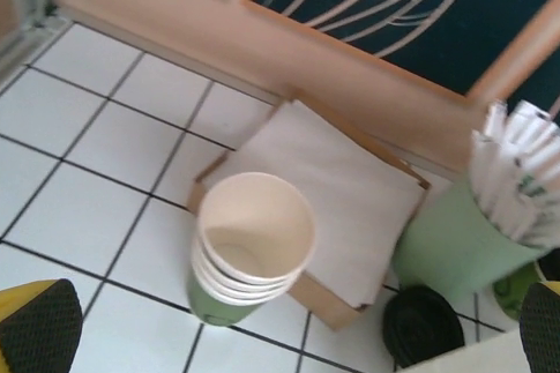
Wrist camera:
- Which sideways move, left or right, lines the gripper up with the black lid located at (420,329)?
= right
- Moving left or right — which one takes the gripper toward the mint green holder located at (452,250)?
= right
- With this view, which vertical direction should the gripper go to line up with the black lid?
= down
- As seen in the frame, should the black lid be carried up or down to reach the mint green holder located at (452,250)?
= up
